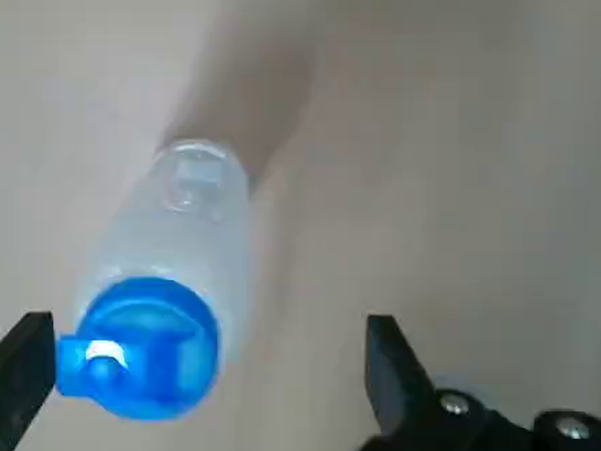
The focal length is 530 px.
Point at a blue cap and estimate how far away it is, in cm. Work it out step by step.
Position in the image: (140, 356)
Edge pixels: (135, 418), (140, 278)
Apparent size = √((140 - 135)² + (418 - 278)²) = 140 px
Real size ≈ 5.8 cm
Depth = focal length × real size / apparent size = 530 × 5.8 / 140 = 22.0 cm
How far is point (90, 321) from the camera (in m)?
0.22
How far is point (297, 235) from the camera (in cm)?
46.8
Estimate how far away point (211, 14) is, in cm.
42.4
